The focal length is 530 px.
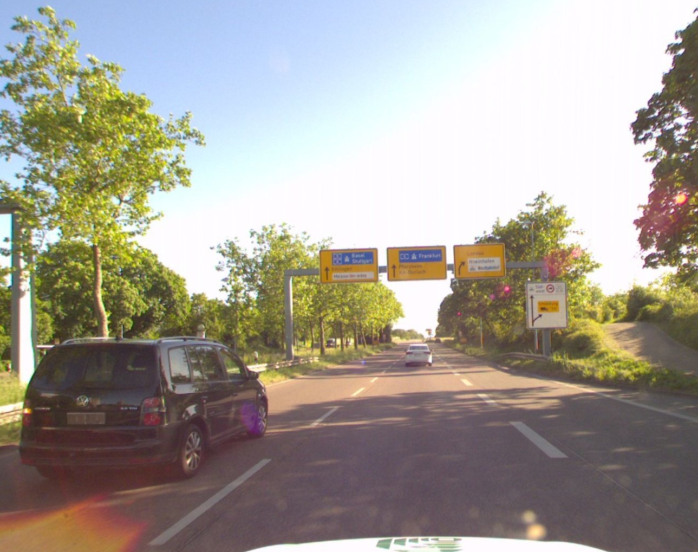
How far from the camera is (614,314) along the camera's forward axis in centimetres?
4918

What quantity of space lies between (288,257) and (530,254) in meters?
18.0

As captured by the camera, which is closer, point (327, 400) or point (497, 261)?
point (327, 400)

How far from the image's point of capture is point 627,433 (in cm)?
810

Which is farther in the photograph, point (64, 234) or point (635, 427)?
point (64, 234)

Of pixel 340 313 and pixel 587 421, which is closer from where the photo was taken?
pixel 587 421

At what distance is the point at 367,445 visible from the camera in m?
7.82

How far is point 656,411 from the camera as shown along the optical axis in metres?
10.4

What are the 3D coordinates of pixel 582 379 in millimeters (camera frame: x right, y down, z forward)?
(8934, 3861, 18731)

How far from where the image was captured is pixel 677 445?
6990mm

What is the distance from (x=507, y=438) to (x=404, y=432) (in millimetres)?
1843

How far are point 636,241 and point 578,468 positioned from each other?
44.0ft

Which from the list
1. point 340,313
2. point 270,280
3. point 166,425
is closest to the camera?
point 166,425

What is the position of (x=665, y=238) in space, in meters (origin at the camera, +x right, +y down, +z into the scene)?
(10.66, -1.28, 16.69)

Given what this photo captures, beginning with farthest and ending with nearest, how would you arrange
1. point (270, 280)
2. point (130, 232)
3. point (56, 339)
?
point (270, 280)
point (130, 232)
point (56, 339)

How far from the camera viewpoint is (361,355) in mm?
54220

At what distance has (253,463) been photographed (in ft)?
22.3

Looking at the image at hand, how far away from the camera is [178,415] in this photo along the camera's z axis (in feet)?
19.7

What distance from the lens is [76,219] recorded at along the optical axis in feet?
56.9

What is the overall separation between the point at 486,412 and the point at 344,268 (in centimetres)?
2072

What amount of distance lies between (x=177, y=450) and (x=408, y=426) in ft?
15.9

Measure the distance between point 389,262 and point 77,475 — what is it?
2674 cm

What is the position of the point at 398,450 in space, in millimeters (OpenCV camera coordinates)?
(728, 2456, 7226)
